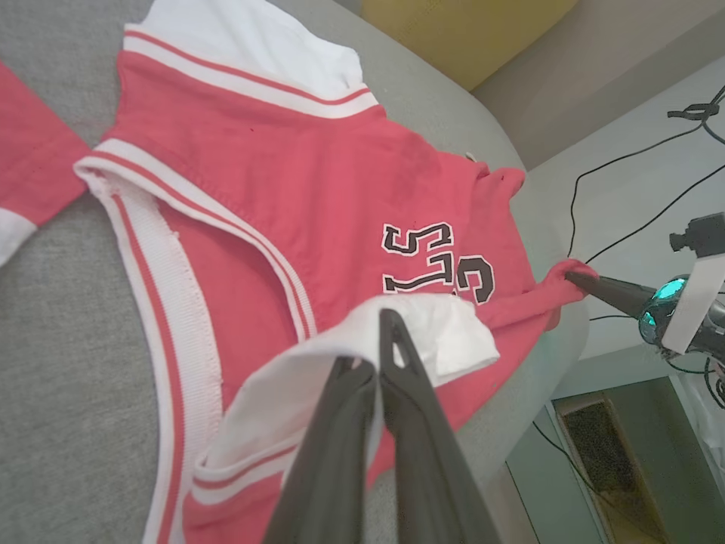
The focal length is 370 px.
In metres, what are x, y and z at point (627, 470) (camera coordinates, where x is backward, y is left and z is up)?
(-0.845, -0.626, -0.471)

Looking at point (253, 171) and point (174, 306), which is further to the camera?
point (253, 171)

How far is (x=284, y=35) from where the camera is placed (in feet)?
0.758

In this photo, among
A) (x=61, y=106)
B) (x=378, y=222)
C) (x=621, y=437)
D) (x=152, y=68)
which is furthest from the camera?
(x=621, y=437)

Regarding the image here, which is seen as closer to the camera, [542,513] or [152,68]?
[152,68]

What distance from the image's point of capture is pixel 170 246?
0.141 metres

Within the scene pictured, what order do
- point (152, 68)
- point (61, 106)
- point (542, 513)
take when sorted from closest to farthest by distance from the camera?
point (61, 106) → point (152, 68) → point (542, 513)

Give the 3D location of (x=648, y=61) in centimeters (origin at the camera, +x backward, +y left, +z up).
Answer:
(-62.1, -51.7, 38.1)

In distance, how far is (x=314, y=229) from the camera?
0.635ft

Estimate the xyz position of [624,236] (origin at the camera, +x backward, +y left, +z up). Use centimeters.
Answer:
(-91.7, -67.5, 9.0)

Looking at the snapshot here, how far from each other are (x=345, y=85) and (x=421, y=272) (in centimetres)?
14.2

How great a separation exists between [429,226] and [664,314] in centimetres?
23.1

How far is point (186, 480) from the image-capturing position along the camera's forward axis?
124 millimetres

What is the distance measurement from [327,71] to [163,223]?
166 mm

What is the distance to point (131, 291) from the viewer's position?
128 millimetres

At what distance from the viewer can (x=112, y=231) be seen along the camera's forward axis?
12.9 centimetres

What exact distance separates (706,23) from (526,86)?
0.302 meters

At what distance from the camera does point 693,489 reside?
29.96 inches

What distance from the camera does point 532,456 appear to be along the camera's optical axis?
3.140ft

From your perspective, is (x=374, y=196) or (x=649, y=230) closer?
(x=374, y=196)

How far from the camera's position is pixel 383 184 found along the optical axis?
0.250m

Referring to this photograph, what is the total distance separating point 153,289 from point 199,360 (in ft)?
0.099

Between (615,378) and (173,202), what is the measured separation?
0.996 metres
